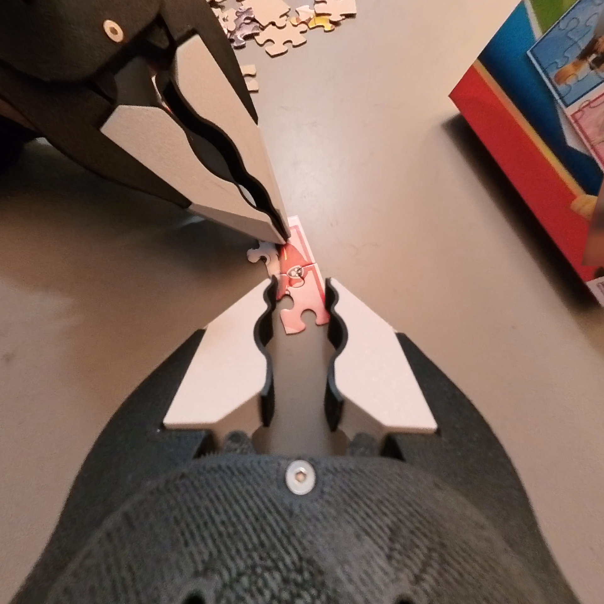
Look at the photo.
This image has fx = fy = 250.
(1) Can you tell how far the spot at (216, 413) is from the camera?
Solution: 65 mm.
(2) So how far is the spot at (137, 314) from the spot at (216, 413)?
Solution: 130 mm.
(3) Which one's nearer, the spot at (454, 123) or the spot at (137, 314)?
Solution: The spot at (137, 314).
